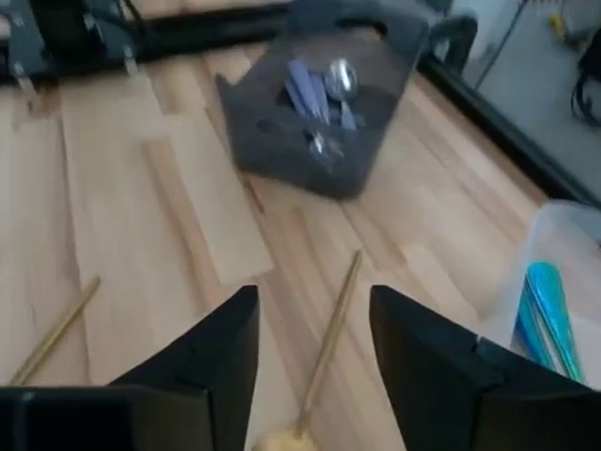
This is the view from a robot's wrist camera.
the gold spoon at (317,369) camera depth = 26.0 centimeters
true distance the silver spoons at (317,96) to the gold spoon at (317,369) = 27.6 centimeters
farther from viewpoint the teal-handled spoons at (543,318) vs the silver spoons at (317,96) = The silver spoons
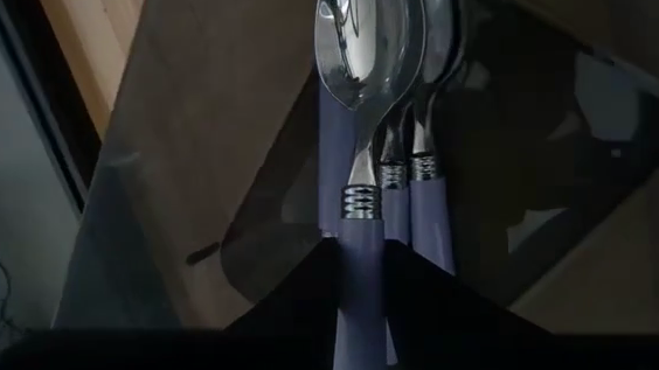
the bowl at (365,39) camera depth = 10.3 centimeters
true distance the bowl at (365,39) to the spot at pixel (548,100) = 7.0 centimeters
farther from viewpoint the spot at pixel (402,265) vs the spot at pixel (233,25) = The spot at pixel (233,25)
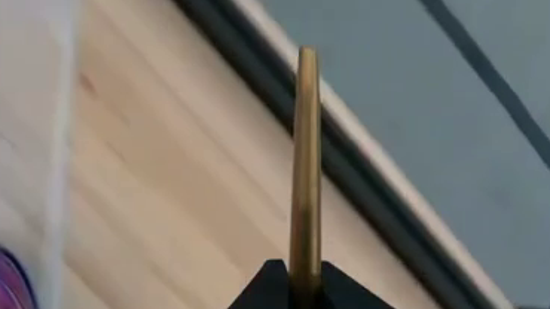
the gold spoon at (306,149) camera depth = 11.2 centimeters
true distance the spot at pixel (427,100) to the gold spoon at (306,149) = 136.4 centimeters
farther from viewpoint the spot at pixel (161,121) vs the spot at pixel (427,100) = The spot at pixel (427,100)
